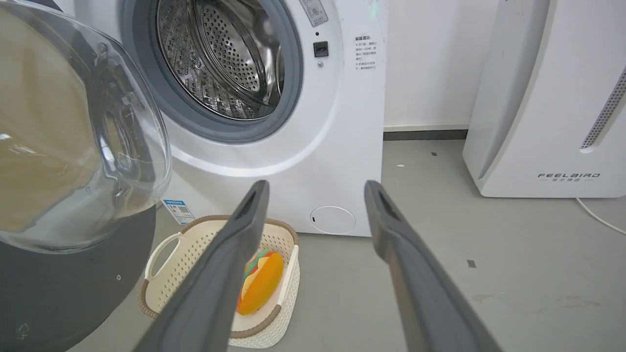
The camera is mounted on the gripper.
| the spot at pixel [465, 246] range from camera | 0.595 m |
| the spot at pixel [549, 299] depth (from camera) | 0.467 m |
| the spot at pixel [438, 64] camera depth | 0.786 m |
| the spot at pixel [458, 43] vs the spot at pixel [288, 313] nearer | the spot at pixel [288, 313] |
| closer to camera (the spot at pixel [142, 20] vs the spot at pixel [399, 12]) | the spot at pixel [142, 20] |
